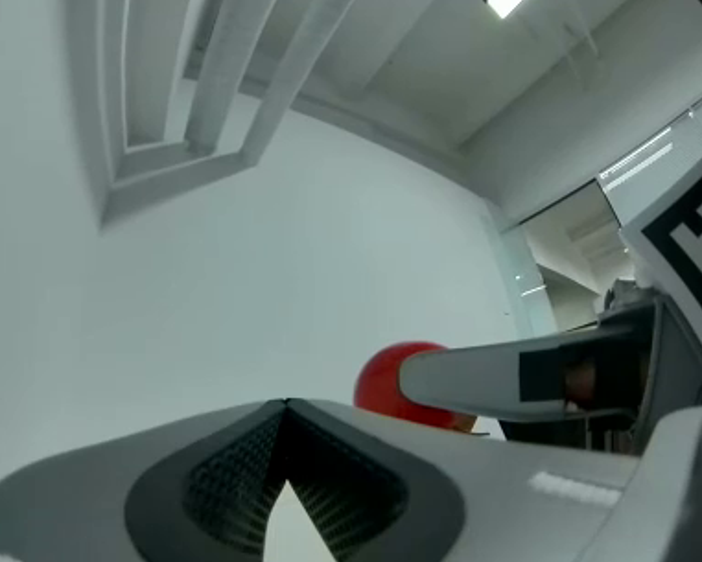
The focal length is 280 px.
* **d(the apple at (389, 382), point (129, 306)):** 29.9 inches
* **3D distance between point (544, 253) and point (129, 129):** 176.6 inches
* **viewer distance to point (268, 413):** 3.7 inches
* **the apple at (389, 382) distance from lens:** 6.5 inches
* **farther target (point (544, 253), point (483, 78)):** Point (544, 253)
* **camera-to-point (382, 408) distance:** 6.4 inches
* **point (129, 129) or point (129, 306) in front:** Point (129, 306)
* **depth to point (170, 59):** 22.7 inches
